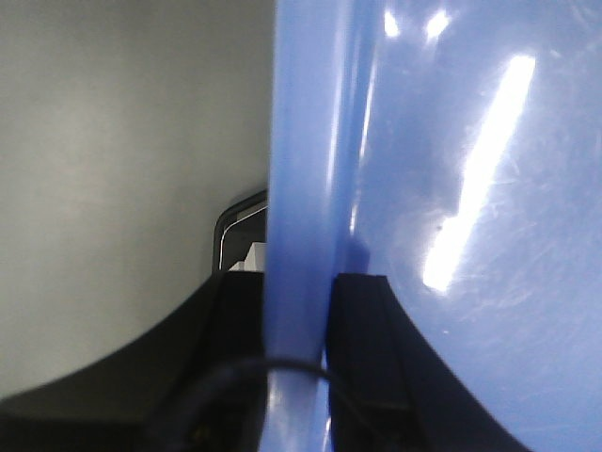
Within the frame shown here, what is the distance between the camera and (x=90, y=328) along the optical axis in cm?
106.5

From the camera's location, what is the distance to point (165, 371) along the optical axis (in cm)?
6.9

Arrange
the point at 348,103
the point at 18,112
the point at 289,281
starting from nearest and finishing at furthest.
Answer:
the point at 289,281, the point at 348,103, the point at 18,112

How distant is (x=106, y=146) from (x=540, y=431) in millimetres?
896

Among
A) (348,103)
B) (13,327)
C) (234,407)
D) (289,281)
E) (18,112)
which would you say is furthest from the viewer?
(13,327)

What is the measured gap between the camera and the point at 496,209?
0.117 metres

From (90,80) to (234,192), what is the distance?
14.14 inches

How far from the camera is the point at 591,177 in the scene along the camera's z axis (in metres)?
0.128

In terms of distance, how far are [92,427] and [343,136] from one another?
0.093m

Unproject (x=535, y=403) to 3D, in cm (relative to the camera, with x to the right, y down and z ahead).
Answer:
(8.6, 6.9, 16.3)

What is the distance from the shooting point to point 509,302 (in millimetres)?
129

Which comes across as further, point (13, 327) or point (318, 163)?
point (13, 327)

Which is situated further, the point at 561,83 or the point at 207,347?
the point at 561,83

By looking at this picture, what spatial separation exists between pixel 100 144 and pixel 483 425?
0.953m

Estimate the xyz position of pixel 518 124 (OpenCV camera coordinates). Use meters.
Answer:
(0.054, -0.019, 0.110)

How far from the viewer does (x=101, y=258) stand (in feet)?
3.283

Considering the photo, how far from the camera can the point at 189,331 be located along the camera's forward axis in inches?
3.15

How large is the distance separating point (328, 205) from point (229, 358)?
0.140ft

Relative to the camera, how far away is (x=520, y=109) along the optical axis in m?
0.110

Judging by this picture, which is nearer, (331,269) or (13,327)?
(331,269)

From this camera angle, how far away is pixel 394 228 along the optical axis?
124mm

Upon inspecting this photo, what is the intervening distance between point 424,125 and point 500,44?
0.025 m

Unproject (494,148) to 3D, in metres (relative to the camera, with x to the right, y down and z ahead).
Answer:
(0.049, -0.013, 0.112)
